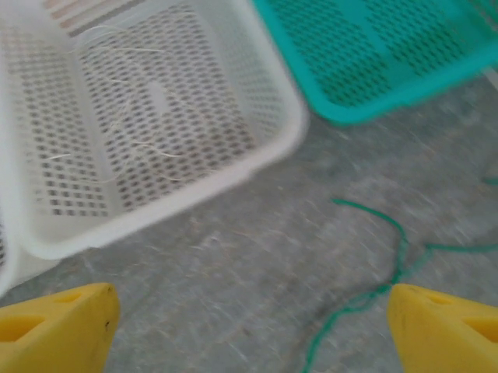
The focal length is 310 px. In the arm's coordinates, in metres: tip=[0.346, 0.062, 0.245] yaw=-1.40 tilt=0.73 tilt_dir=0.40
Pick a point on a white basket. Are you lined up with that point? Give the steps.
White basket: at (125, 135)
Spot straight below the gripper: (297, 273)
Offset right in the picture ≈ -0.205 m
Offset up in the picture ≈ 0.164 m
Picture right, in the arm's axes = (cos(yaw), sin(yaw)) = (cos(-1.40), sin(-1.40)) = (0.170, -0.985)
Picture up, in the arm's axes = (-sin(yaw), cos(yaw)) = (0.985, 0.170)
Move = offset right * picture right + offset up * picture up = -0.205 * (0.170, -0.985) + 0.164 * (0.985, 0.170) = (0.127, 0.230) m
Target = tip + move = (0.346, 0.062) + (0.127, 0.230) = (0.473, 0.292) m
Length of the move = sqrt(0.127^2 + 0.230^2) = 0.263 m
Lined up (within 0.02 m)? 0.263 >= 0.02, so no
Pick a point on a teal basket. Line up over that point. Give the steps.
Teal basket: at (363, 58)
Spot straight below the gripper: (297, 273)
Offset right in the picture ≈ 0.086 m
Offset up in the picture ≈ 0.243 m
Picture right, in the arm's axes = (cos(yaw), sin(yaw)) = (cos(-1.40), sin(-1.40)) = (0.170, -0.985)
Picture up, in the arm's axes = (-sin(yaw), cos(yaw)) = (0.985, 0.170)
Move = offset right * picture right + offset up * picture up = 0.086 * (0.170, -0.985) + 0.243 * (0.985, 0.170) = (0.254, -0.043) m
Target = tip + move = (0.346, 0.062) + (0.254, -0.043) = (0.600, 0.019) m
Length of the move = sqrt(0.254^2 + (-0.043)^2) = 0.258 m
Lined up before moving (within 0.02 m)? 0.258 >= 0.02, so no
